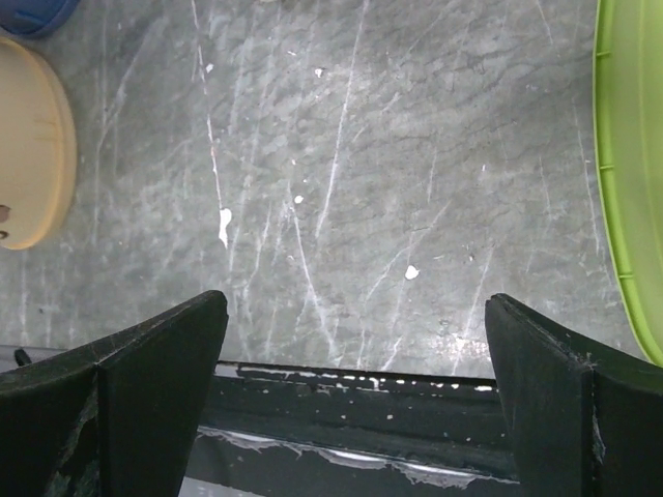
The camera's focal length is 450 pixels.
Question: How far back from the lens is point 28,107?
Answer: 48.0 centimetres

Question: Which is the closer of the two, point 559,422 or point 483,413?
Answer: Point 559,422

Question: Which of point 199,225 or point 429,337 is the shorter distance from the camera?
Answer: Point 429,337

